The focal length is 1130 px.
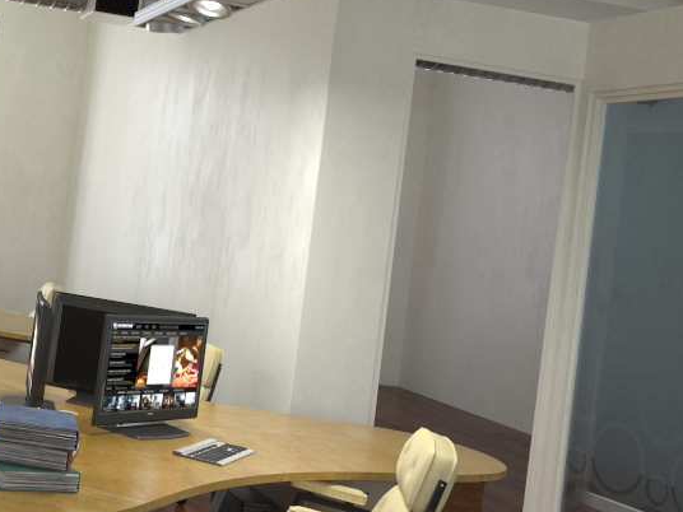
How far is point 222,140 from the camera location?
29.3ft

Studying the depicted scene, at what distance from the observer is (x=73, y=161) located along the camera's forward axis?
44.3 feet

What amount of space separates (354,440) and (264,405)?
1543 mm

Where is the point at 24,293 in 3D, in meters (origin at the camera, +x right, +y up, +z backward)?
(-3.74, -0.50, -13.37)

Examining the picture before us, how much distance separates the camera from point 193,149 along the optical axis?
9539 millimetres

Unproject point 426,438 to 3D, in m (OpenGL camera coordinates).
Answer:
(0.32, -0.74, -4.97)

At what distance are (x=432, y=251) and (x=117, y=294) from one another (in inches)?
208

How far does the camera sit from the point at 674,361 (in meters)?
7.32

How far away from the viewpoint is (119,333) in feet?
16.9

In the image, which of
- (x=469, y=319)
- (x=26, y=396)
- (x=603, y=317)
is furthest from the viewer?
(x=469, y=319)

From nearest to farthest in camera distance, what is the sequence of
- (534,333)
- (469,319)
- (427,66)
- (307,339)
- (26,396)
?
(26,396) → (307,339) → (427,66) → (534,333) → (469,319)

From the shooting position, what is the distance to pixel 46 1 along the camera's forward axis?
930 centimetres

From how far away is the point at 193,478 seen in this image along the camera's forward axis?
4.63 meters

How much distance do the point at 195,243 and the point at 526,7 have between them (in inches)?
203

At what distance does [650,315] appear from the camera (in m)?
7.52

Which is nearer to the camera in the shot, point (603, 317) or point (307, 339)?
point (307, 339)

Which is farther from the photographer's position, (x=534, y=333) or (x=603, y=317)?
(x=534, y=333)

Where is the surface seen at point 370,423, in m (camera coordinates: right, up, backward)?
(0.16, -1.06, -7.62)

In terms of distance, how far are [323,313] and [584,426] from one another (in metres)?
1.80

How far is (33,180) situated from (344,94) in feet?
22.9

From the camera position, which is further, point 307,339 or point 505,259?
point 505,259

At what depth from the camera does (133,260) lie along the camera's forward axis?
35.3 feet

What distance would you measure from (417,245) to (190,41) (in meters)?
6.31
